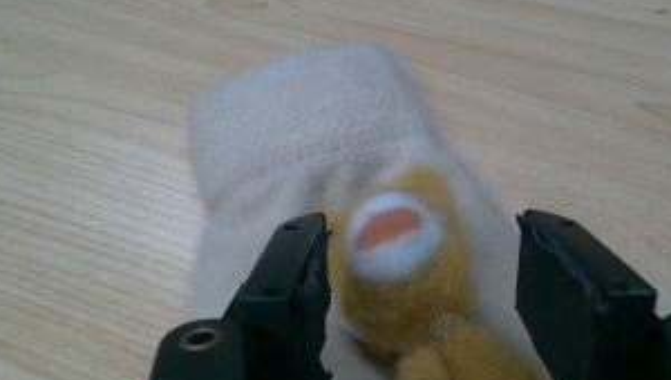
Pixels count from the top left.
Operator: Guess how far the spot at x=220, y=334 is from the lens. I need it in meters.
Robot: 0.067 m
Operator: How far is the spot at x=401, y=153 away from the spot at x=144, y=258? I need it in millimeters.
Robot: 84 mm
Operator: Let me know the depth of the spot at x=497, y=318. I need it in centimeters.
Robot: 10.5 cm
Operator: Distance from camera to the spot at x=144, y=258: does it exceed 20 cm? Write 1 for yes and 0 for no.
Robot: 0
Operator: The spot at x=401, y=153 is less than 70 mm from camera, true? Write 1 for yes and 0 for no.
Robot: 0
